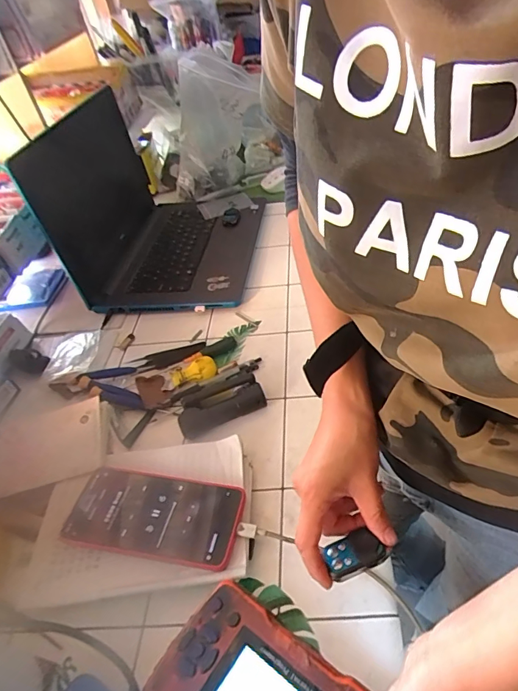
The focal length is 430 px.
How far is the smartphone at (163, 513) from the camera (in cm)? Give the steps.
Edges: (75, 503), (237, 532)
True size parallel to the image plane: about 16.1 cm
Apparent size = sqrt((237 - 75)^2 + (532 - 503)^2) = 165 px
Depth = focal length * true size / apparent size = 430 * 16.1 / 165 = 42.0 cm
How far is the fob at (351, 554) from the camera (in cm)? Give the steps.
Edges: (329, 575), (386, 546)
True size parallel to the image plane: about 4.9 cm
Apparent size = sqrt((386 - 329)^2 + (575 - 546)^2) = 64 px
Depth = focal length * true size / apparent size = 430 * 4.9 / 64 = 32.9 cm
